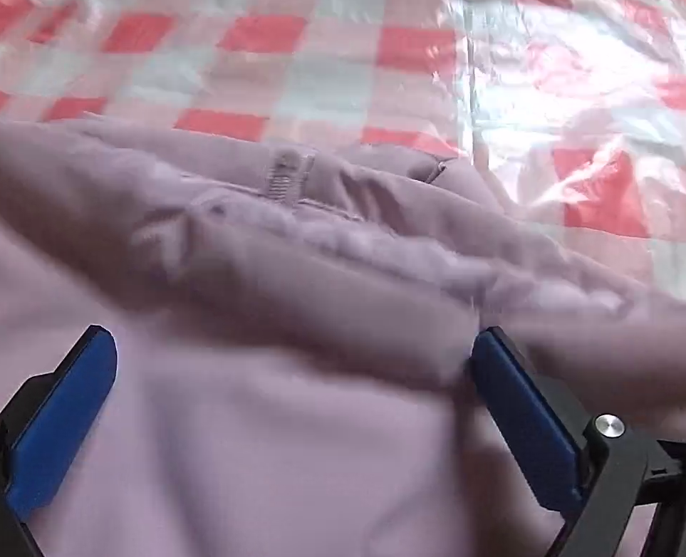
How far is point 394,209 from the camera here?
16.0 cm

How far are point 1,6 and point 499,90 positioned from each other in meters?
0.42

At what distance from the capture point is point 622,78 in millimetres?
249

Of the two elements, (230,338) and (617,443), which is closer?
(617,443)

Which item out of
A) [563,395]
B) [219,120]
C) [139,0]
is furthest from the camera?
[139,0]

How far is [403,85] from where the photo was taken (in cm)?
25.1

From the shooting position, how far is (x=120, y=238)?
124 millimetres

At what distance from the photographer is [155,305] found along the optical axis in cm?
13.1

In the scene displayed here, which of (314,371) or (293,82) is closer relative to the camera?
(314,371)

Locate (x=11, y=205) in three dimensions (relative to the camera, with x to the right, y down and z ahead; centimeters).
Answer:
(-11.4, -2.1, 11.9)

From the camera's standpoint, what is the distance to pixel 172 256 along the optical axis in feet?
0.41

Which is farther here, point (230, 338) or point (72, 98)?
point (72, 98)

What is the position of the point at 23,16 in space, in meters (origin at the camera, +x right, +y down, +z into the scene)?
(-0.283, -0.225, 0.261)

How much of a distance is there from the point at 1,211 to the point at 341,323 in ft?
0.41

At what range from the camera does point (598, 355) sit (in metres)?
0.13

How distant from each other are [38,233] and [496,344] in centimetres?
14.8

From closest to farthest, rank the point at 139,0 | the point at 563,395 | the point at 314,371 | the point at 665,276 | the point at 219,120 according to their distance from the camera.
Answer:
the point at 563,395 < the point at 314,371 < the point at 665,276 < the point at 219,120 < the point at 139,0

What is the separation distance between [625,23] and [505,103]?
18.1 centimetres

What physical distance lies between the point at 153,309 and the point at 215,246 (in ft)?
0.10

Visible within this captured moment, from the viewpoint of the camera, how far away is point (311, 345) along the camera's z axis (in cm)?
13.2

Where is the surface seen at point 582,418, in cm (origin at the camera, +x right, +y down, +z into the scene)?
(5.7, 3.5, 9.0)

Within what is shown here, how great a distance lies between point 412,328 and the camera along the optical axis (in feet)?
0.43

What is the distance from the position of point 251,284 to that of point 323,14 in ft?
0.81
